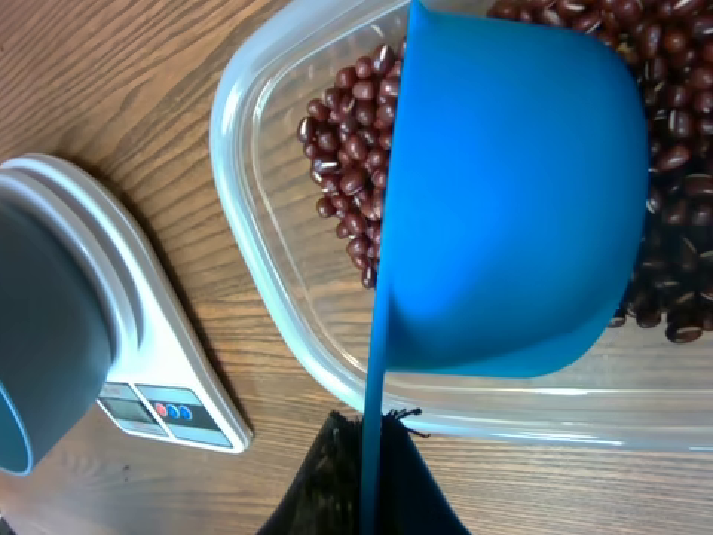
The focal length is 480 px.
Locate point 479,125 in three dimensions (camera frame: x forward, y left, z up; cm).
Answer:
(9.2, -2.4, 2.8)

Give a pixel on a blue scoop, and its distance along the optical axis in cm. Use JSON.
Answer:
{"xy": [516, 195], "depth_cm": 9.2}

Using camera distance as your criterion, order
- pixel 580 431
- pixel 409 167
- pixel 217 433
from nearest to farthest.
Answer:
pixel 409 167 < pixel 580 431 < pixel 217 433

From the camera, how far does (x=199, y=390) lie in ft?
0.987

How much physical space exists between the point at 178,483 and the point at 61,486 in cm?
31.2

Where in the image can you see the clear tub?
[293, 283]

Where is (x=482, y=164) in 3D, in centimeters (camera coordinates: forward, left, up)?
(9.2, -2.4, 2.0)

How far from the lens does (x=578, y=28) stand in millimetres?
111

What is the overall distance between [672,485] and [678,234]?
13.0 centimetres

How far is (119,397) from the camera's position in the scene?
36.8 cm

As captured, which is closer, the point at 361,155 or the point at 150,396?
the point at 361,155

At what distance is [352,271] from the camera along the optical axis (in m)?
0.223

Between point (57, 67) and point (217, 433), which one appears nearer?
point (57, 67)

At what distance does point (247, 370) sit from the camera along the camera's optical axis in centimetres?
30.2

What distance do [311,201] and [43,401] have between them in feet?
0.530

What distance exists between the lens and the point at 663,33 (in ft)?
0.330

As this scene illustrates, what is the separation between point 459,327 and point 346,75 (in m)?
0.079

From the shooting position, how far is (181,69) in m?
0.223

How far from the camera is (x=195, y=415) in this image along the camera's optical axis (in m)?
0.322
